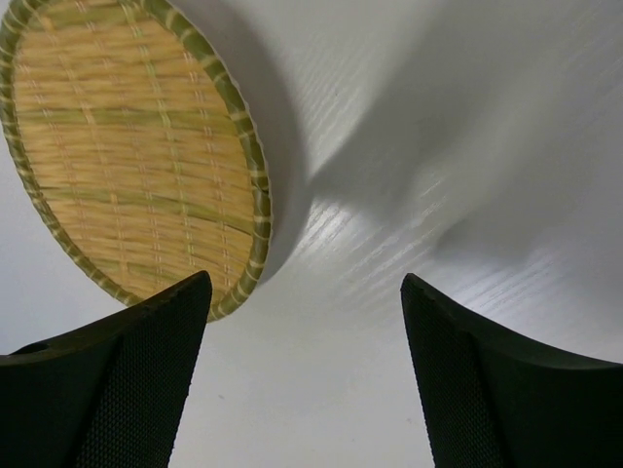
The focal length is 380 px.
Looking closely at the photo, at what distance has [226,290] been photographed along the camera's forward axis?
195 mm

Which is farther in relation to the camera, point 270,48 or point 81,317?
point 81,317

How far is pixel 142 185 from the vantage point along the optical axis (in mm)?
206

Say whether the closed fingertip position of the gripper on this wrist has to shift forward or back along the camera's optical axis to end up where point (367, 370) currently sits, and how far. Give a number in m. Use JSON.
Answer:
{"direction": "forward", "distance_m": 0.052}

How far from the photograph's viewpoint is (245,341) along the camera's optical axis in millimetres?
236

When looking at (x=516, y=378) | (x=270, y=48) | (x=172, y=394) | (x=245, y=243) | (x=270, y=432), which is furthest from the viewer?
(x=270, y=432)

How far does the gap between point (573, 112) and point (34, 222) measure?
0.344m

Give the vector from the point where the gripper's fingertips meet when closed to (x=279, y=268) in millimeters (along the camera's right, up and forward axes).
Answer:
(-15, 0, 49)

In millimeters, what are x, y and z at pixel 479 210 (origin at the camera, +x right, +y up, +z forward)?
(59, 8, 142)

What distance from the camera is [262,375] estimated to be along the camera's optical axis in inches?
9.57

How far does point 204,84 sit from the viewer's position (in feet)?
0.501

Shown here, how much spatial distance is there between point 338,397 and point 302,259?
3.53 inches

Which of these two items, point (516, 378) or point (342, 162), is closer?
point (516, 378)

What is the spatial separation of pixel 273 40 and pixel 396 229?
0.091m

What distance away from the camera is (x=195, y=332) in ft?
0.425

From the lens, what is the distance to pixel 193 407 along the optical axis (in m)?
0.299

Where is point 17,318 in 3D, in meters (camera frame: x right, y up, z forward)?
(-0.305, -0.088, 0.380)

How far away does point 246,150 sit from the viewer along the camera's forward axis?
0.492 ft

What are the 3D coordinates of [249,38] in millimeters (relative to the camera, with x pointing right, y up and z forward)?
(-29, 78, 154)

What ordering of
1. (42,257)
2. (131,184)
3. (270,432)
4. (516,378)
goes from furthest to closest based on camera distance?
(42,257) > (270,432) > (131,184) > (516,378)

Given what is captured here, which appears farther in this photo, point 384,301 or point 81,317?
point 81,317

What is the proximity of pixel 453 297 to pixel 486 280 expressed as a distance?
0.016 metres

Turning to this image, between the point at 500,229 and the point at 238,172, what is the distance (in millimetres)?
108

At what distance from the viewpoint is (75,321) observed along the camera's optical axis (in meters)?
0.326

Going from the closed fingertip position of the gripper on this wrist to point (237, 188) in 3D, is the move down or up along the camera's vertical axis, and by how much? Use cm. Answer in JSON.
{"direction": "up", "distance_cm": 3.8}

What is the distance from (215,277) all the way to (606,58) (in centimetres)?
18.0

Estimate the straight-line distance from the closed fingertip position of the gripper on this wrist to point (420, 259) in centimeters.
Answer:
5.0
